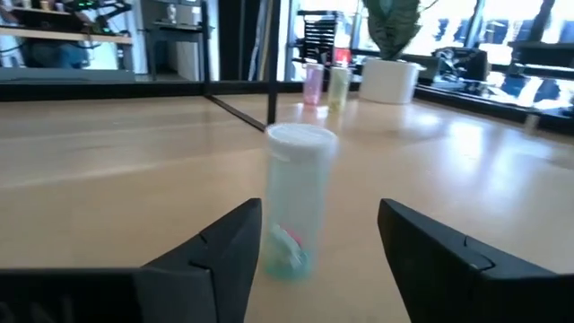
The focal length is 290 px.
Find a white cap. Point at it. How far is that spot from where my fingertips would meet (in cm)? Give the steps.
Where the fingertips would meet: at (316, 215), depth: about 11.0 cm
White cap: at (301, 142), depth: about 10.4 cm
Ahead = object depth - fingertip depth = 10.4 - 11.0 = -0.6 cm
Right of the fingertips: about -0.6 cm
Down from the fingertips: about -2.7 cm
Straight-line distance = sqrt(ahead^2 + right^2 + down^2) = sqrt((-0.6)^2 + (-0.6)^2 + (-2.7)^2) = 2.8 cm
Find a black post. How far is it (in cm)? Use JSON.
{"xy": [273, 48], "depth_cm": 26.9}
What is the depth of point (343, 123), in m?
0.38
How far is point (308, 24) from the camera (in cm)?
271.9
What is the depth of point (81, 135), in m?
0.26
